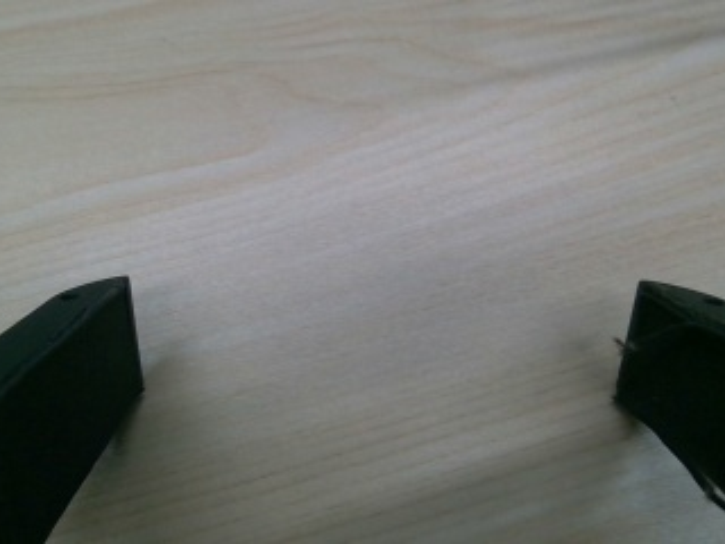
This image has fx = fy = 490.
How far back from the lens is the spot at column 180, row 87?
approximately 126 mm

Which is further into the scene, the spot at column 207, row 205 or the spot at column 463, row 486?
the spot at column 207, row 205

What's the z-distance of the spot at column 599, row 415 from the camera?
approximately 97 mm

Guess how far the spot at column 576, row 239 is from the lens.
approximately 112 mm

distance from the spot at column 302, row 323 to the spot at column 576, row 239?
approximately 64 mm

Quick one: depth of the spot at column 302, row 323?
approximately 101 mm

